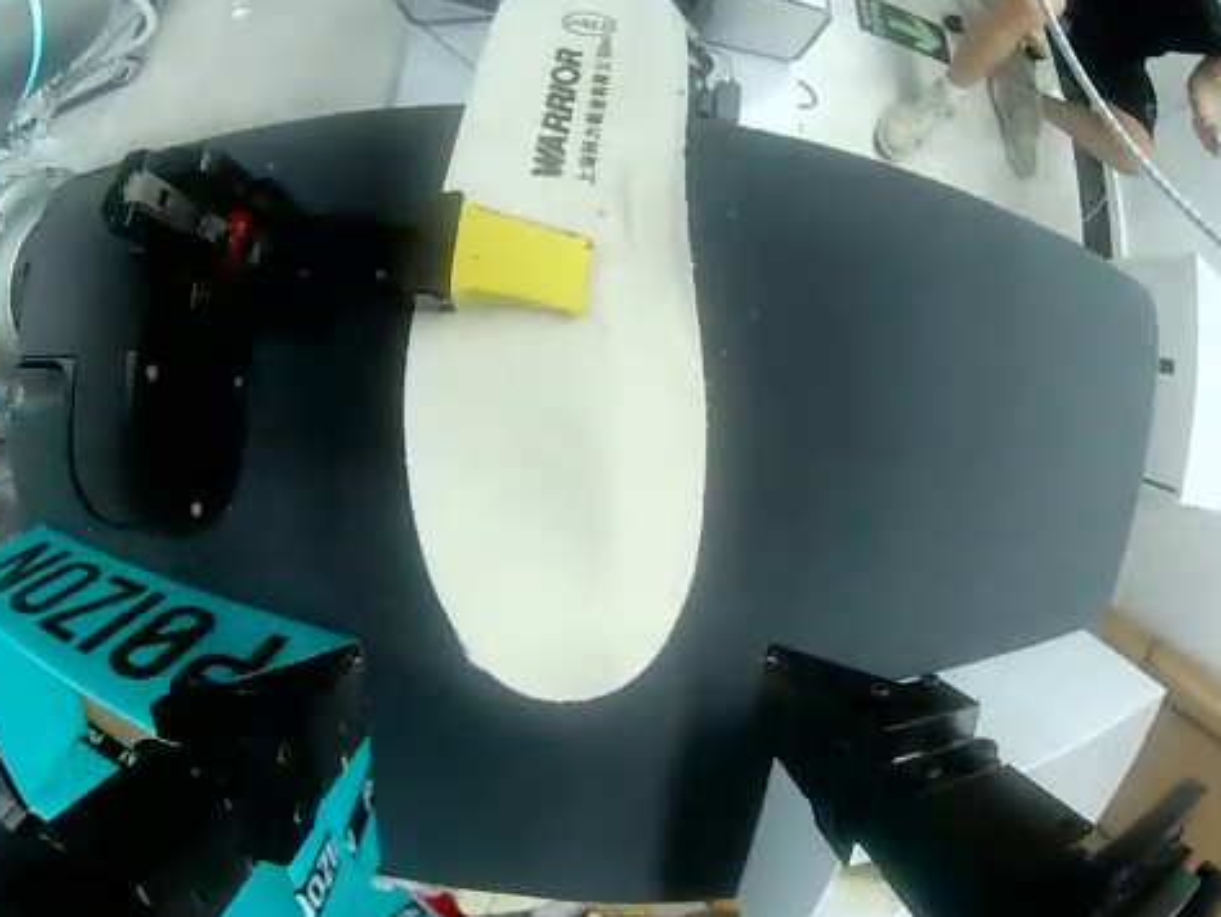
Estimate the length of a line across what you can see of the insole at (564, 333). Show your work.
Actual span ~ 7.9 cm
Opposite edges: (410, 333), (699, 333)
Span in pixels = 699 - 410 = 289 px
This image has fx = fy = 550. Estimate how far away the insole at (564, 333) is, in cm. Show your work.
Depth = focal length * actual span / span in pixels = 550 * 7.9 / 289 = 15.0 cm
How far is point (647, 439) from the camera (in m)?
0.146
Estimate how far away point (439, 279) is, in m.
0.121
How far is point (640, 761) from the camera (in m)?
0.379
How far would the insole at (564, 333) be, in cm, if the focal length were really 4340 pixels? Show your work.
Depth = focal length * actual span / span in pixels = 4340 * 7.9 / 289 = 118.6 cm
